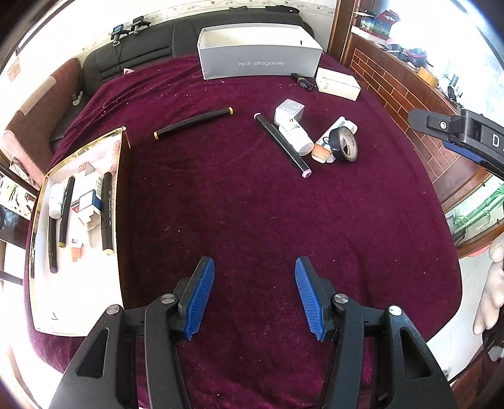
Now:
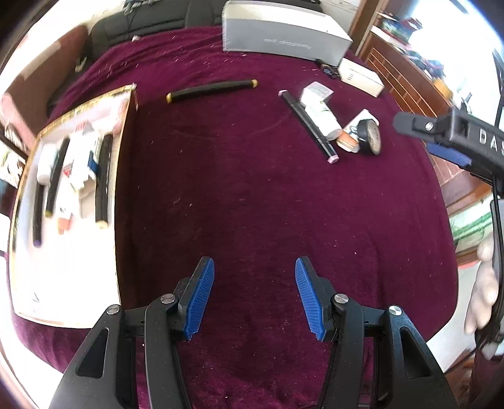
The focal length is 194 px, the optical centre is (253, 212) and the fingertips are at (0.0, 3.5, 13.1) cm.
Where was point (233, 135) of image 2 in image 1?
[214, 164]
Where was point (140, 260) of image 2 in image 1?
[141, 278]
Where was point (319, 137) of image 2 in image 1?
[291, 155]
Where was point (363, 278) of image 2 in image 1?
[345, 284]
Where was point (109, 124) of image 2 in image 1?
[106, 165]
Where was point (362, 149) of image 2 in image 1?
[337, 159]
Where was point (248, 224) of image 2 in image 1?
[229, 244]
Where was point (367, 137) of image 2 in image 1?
[339, 146]
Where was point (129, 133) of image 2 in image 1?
[125, 171]
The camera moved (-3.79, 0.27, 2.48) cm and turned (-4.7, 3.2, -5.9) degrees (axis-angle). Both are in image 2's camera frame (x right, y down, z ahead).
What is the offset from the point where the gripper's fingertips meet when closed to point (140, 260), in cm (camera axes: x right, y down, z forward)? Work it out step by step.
Match in image 1: (141, 278)
Lens distortion: too large to triangulate
Depth by eye ≈ 16.7 cm
Right of the camera ≈ -11.4 cm
Down from the camera ≈ 4.8 cm
From the fingertips = (right, down, depth) - fingertips = (-11.4, 4.8, 16.7) - (0.0, 3.5, 13.1) = (-11.4, 1.3, 3.6) cm
Would the fingertips close on that exact spot? no
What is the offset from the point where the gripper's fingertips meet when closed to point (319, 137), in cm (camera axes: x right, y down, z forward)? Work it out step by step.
Match in image 1: (291, 155)
Lens distortion: too large to triangulate
Depth by eye ≈ 23.4 cm
Right of the camera ≈ 8.8 cm
Down from the camera ≈ -10.0 cm
From the fingertips = (right, down, depth) - fingertips = (8.8, -10.0, 23.4) - (0.0, 3.5, 13.1) = (8.8, -13.5, 10.3) cm
Would the fingertips close on that exact spot? no
